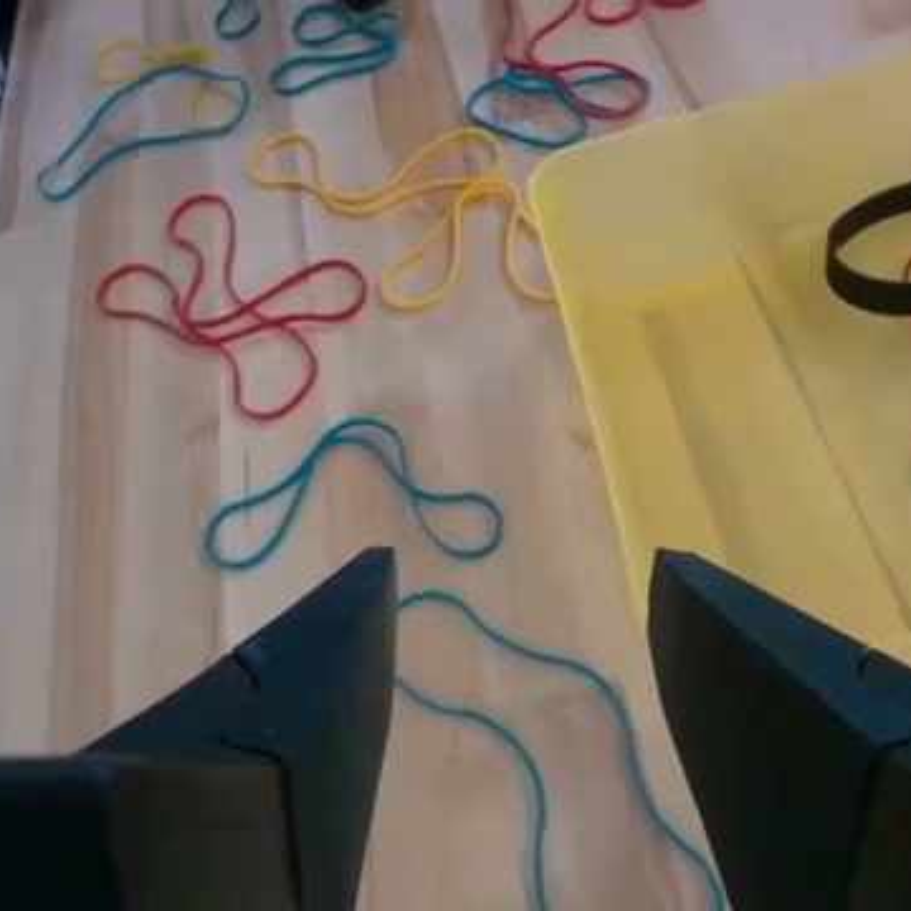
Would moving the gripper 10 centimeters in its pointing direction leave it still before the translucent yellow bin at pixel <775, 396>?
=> Yes
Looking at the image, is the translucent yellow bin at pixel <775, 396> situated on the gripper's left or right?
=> right
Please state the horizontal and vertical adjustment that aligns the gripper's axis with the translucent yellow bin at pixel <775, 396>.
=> Right: 10.1 centimeters, down: 2.9 centimeters
